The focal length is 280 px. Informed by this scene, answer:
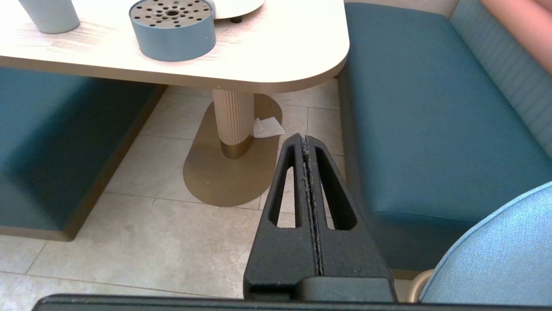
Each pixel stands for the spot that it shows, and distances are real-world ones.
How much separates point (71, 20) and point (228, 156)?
0.813m

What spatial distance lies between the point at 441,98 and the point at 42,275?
1.422 meters

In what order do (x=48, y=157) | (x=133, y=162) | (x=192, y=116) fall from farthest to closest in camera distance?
(x=192, y=116), (x=133, y=162), (x=48, y=157)

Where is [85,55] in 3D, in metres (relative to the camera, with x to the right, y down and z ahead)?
(-0.288, -0.150, 0.403)

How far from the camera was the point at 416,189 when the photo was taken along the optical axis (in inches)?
24.90

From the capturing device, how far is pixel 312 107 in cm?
146.5

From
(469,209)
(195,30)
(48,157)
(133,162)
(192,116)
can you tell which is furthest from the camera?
(192,116)

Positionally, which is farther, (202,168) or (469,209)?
(202,168)

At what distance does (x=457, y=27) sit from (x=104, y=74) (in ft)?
4.590

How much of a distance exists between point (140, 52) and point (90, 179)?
75.1cm

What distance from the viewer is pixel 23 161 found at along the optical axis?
688mm

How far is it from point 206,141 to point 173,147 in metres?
0.150

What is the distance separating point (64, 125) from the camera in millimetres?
795

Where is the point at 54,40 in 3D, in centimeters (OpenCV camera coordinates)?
(-35.2, -18.1, 42.5)

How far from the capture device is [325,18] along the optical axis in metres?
0.507

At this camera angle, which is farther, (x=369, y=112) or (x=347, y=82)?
(x=347, y=82)

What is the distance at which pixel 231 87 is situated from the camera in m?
0.393

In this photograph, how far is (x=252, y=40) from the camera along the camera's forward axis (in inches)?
17.86

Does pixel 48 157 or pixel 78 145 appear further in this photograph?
pixel 78 145

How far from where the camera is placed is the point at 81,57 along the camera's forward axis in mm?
400

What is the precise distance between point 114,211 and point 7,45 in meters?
0.747

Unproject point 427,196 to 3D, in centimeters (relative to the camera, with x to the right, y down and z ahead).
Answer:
(33.8, 9.1, 62.3)

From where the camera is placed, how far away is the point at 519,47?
87.9 cm
